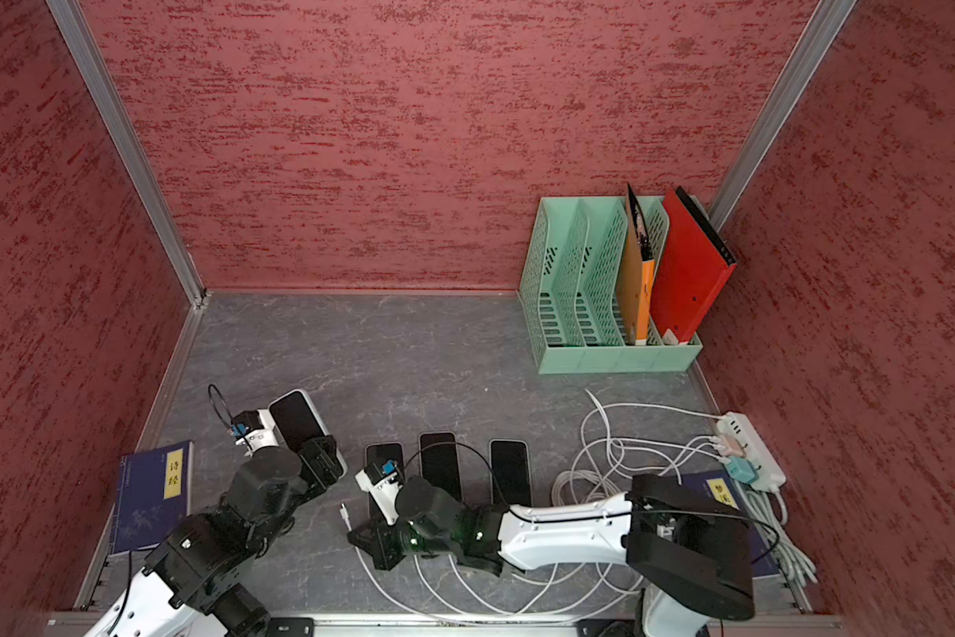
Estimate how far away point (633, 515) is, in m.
0.488
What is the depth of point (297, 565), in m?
0.832
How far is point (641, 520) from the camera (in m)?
0.493
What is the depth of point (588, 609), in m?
0.791
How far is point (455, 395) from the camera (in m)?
1.047
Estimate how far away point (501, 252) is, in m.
1.178
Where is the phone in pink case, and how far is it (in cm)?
(438, 460), 92.2 cm
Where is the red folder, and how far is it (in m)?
(681, 297), 0.950 m
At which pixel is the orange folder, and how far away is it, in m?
(638, 289), 0.916 m
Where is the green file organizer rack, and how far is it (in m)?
(579, 311), 1.186 m
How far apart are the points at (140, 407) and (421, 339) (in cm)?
61.4
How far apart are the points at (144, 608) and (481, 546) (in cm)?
37.2
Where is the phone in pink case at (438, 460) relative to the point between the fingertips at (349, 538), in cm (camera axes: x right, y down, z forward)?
14.7, -9.1, 13.6
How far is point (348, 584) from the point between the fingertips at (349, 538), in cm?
9.1
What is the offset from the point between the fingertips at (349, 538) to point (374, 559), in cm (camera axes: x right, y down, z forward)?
4.5, -0.4, -8.2
